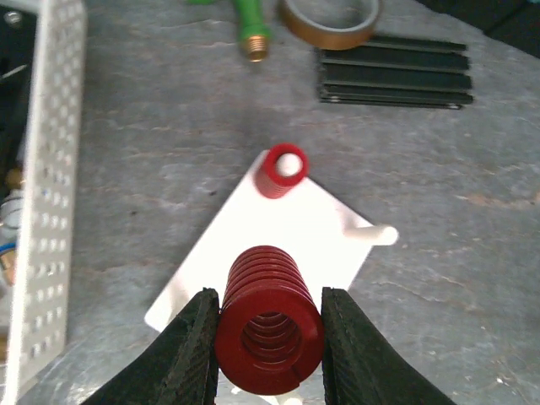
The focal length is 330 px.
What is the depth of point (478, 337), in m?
0.301
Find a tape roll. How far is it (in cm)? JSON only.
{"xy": [323, 37], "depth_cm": 27.9}
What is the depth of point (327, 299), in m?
0.087
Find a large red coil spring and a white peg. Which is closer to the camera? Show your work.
Large red coil spring: at (271, 337), depth ≈ 9.8 cm
White peg: at (289, 164), depth ≈ 21.2 cm
Compare the depths: 9.8 < 21.2
Answer: large red coil spring
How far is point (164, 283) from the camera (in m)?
0.257
